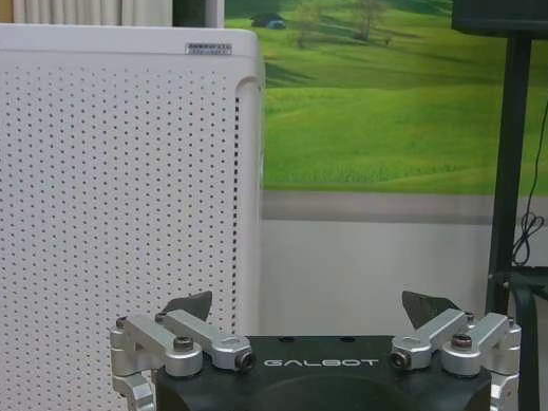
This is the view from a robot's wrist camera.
### Could you tell me how far apart the surface at (44, 101) and the surface at (186, 216) really are in centimetres? Number only.
28.3

### Measured from the camera, is the surface at (375, 172) farther than the surface at (44, 101)?
Yes.

### Tell me the distance from the viewpoint to the surface at (359, 310). Give it in centimetres. Number only.
121.6

### Which is further off, the surface at (373, 130) or the surface at (465, 6)?
surface at (373, 130)

### What is the distance between the camera and the surface at (186, 216) in centimetres? Number only.
66.9

### Can you tell how far the surface at (534, 139) is from the camera in centimetres? Number only.
113.2

